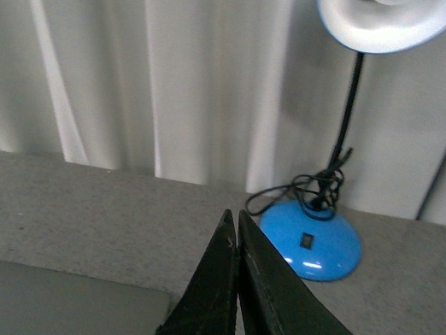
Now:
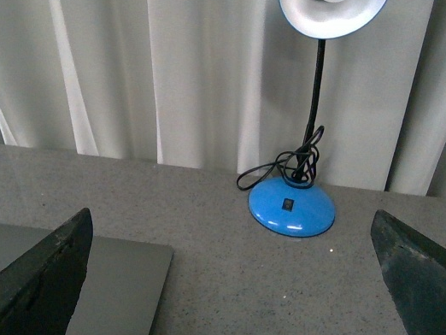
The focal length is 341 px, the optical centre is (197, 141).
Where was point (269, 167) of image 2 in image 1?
[284, 189]
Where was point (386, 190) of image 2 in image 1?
[419, 218]
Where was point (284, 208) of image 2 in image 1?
[302, 245]
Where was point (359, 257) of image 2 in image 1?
[391, 311]
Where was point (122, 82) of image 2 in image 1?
[115, 84]
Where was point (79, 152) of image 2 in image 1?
[66, 160]
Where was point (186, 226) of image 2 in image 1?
[186, 261]
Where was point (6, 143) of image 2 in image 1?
out of view
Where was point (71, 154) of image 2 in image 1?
[57, 162]
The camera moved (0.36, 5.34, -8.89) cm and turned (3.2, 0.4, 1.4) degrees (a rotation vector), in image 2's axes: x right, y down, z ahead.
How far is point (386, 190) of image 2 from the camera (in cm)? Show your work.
Match in image 1: (419, 218)
Lens distortion: small
With the camera's turn undone = (419, 218) rotated by (-3.2, -0.4, -1.4) degrees = (421, 232)
Shift in y = 232 - 190 = 42 px
Pixels from centre = 232 - 141 = 91 px
Depth = (focal length * move down - pixels from centre * move ahead) / shift = (341 * 5.34 - 91 * (-8.89)) / 42 = (1820.94 - (-808.99)) / 42 = 2629.93 / 42 = 62.6 cm
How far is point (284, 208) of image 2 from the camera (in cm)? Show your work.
Match in image 1: (302, 245)
Lens distortion: small
With the camera's turn undone = (302, 245) rotated by (-3.2, -0.4, -1.4) degrees = (304, 263)
Shift in y = 263 - 208 = 55 px
Pixels from centre = 263 - 141 = 122 px
Depth = (focal length * move down - pixels from centre * move ahead) / shift = (341 * 5.34 - 122 * (-8.89)) / 55 = (1820.94 - (-1084.58)) / 55 = 2905.52 / 55 = 52.8 cm
